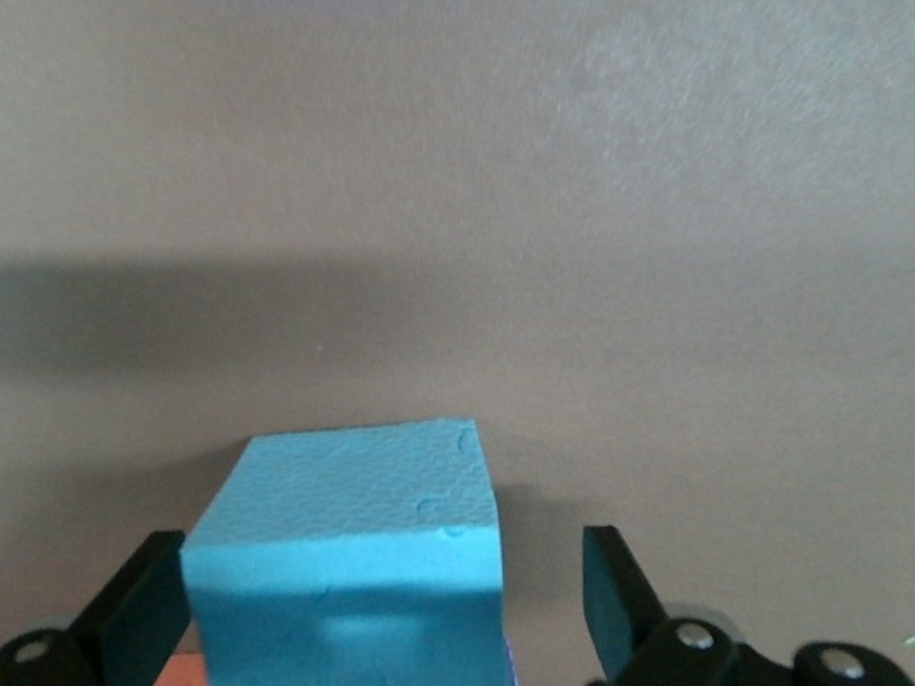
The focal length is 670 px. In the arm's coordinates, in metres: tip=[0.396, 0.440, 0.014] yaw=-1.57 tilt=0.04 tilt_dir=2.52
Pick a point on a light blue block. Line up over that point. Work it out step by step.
Light blue block: at (350, 567)
Going straight down, the gripper lands at: (387, 536)
Gap right in the picture ≈ -0.004 m
Gap up in the picture ≈ 0.015 m, ignoring height (the point only appears below the landing spot because of the viewpoint)
Picture right, in the arm's axes = (cos(yaw), sin(yaw)) = (cos(-1.57), sin(-1.57)) = (0.001, -1.000)
Picture up, in the arm's axes = (-sin(yaw), cos(yaw)) = (1.000, 0.001)
Move = gap right · picture right + gap up · picture up = -0.004 · (0.001, -1.000) + 0.015 · (1.000, 0.001) = (0.015, 0.004) m
New position = tip + move = (0.396, 0.440) + (0.015, 0.004) = (0.411, 0.444) m
Distance to move = √(0.015² + 0.004²) = 0.016 m
Lined up to begin with (within 0.02 m)? 0.016 < 0.02, so yes
